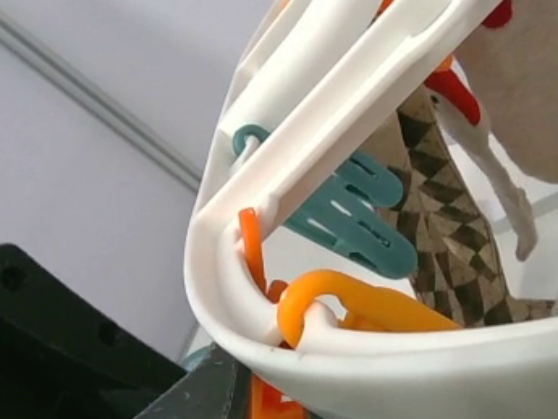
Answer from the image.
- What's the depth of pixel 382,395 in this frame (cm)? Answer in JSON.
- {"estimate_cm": 8.5}
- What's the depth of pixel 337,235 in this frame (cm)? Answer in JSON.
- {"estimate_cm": 22.2}
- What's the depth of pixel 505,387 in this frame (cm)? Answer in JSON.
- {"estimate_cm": 7.3}
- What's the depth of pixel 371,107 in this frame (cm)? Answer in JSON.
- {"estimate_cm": 13.8}
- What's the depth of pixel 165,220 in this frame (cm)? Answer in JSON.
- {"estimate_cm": 104.0}
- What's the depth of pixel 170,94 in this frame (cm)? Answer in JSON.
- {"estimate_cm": 91.3}
